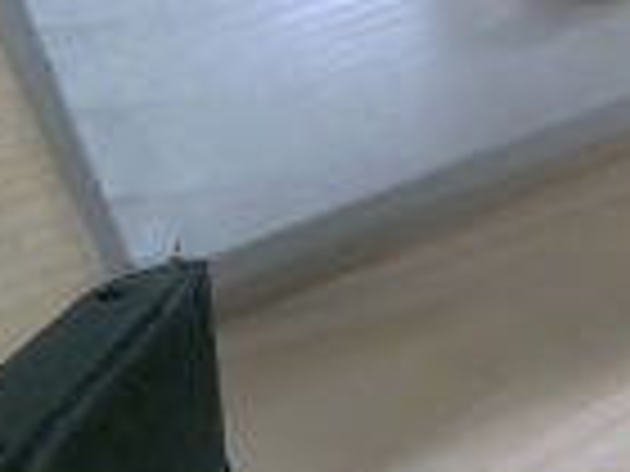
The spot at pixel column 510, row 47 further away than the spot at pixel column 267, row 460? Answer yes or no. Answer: yes
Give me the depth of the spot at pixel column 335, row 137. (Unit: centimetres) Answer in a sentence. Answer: Its depth is about 19.5 centimetres.
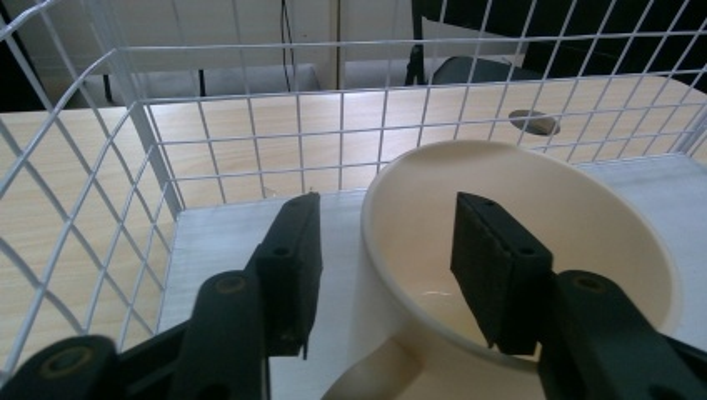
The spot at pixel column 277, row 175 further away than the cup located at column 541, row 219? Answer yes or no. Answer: yes
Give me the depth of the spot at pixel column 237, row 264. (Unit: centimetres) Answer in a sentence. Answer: Its depth is about 19.8 centimetres.
